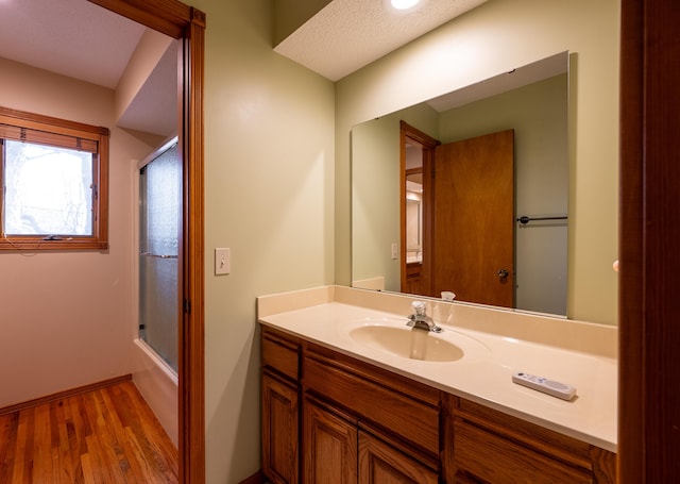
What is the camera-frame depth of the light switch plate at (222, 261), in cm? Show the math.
Edges: (222, 247), (222, 275)
Physical size parallel to the image plane: about 12.7 cm
Size in pixels = 275 - 247 = 28 px
Focal length: about 300 px
Distance from the camera = focal length * physical size / size in pixels = 300 * 12.7 / 28 = 136.1 cm
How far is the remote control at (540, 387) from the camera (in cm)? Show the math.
Edges: (513, 374), (576, 396)
Physical size parallel to the image plane: about 16.9 cm
Size in pixels = sqrt((576 - 513)^2 + (396 - 374)^2) = 67 px
Distance from the camera = focal length * physical size / size in pixels = 300 * 16.9 / 67 = 75.7 cm
